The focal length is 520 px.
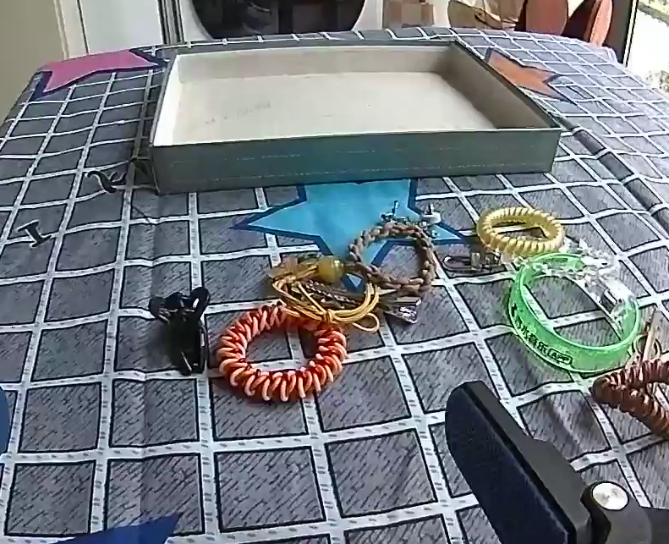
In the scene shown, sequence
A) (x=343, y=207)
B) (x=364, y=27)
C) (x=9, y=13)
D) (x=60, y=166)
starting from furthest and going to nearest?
(x=364, y=27) → (x=9, y=13) → (x=60, y=166) → (x=343, y=207)

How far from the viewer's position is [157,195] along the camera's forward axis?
0.324m

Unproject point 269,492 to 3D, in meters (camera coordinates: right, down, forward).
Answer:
(-0.021, 0.082, 0.181)

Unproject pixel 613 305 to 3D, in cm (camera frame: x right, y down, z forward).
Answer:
(15.5, 2.1, 25.8)

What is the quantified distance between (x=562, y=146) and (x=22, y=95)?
53.4 cm

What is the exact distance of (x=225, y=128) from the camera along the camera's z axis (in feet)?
1.295

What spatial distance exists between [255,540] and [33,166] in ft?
1.095

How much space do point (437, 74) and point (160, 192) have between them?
1.088 feet

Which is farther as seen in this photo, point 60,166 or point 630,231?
point 60,166

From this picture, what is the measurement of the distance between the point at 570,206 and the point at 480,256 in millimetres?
100

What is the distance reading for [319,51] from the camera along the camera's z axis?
48.0 cm

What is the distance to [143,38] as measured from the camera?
4.214ft

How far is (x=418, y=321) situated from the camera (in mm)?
253

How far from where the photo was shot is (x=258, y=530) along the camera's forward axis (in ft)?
0.552

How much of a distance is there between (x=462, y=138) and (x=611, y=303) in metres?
0.147

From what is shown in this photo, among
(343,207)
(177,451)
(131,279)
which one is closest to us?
(177,451)

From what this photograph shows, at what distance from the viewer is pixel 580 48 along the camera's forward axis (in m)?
0.654

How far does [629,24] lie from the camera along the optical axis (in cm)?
110.6

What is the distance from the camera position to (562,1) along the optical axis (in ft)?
3.019

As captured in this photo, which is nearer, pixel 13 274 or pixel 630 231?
pixel 13 274

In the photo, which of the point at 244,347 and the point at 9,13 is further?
the point at 9,13

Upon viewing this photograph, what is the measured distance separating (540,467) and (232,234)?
24.1 centimetres

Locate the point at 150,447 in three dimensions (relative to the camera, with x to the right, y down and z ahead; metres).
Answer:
(-0.070, 0.071, 0.190)
